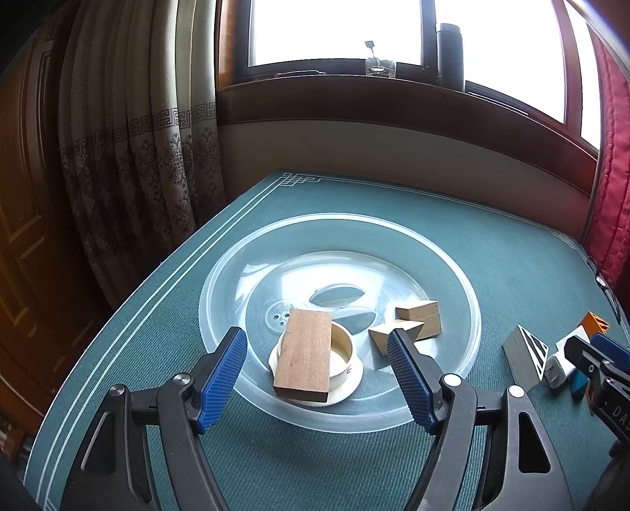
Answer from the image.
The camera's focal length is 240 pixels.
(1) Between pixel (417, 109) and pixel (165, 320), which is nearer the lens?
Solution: Pixel (165, 320).
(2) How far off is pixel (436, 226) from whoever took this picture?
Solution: 32.2 centimetres.
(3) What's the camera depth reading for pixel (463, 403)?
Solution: 5.6 centimetres.
